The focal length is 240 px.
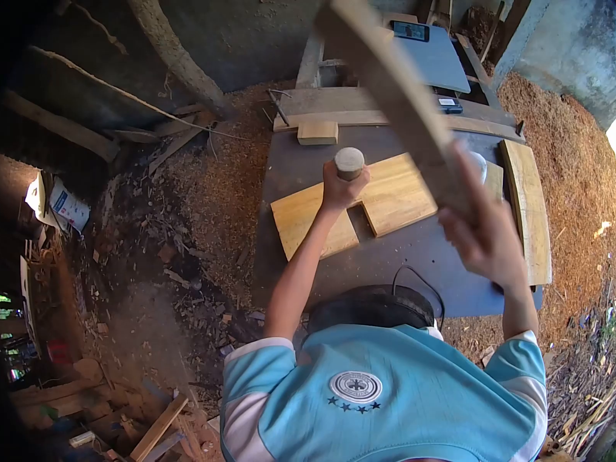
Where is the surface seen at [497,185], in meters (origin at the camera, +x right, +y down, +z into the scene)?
(0.470, -0.121, 0.444)

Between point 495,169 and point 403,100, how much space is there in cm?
52.7

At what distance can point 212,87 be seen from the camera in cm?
113.3

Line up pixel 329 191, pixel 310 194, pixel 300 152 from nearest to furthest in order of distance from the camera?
1. pixel 329 191
2. pixel 310 194
3. pixel 300 152

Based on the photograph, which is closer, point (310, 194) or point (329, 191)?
point (329, 191)

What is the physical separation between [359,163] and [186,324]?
155.8 cm

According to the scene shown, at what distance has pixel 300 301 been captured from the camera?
37.0 cm

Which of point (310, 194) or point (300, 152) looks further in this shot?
point (300, 152)

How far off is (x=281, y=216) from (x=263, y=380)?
36.6 cm

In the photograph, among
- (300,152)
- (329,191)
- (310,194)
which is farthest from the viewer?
(300,152)

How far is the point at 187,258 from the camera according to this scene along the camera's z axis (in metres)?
1.410

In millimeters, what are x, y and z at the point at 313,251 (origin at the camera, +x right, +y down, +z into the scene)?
(8, 33, 381)

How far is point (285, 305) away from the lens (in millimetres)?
352

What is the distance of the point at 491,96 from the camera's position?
0.551m

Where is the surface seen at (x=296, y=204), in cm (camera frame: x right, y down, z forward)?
(-2.7, -5.9, 53.3)

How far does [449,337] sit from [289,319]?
3.860 ft

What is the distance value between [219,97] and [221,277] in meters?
1.087

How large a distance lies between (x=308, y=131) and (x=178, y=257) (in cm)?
130.0

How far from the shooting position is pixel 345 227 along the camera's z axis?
506mm

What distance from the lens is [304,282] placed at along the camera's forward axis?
1.222 ft

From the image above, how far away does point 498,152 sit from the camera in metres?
0.499

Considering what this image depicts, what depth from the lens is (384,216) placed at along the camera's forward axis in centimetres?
49.5
